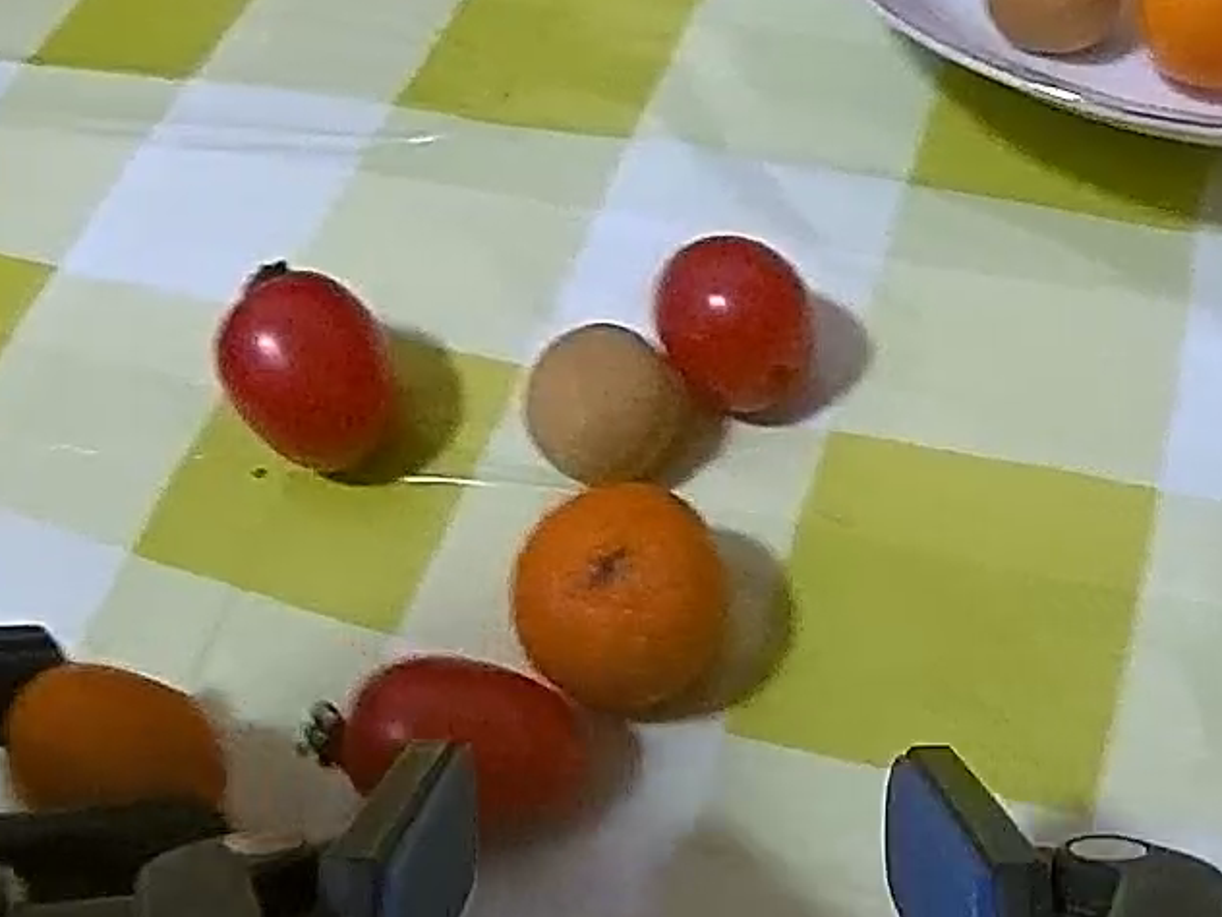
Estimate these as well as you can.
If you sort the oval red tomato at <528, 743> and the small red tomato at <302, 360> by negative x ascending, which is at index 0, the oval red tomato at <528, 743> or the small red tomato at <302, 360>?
the oval red tomato

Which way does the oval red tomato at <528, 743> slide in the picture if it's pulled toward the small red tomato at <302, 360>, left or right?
left

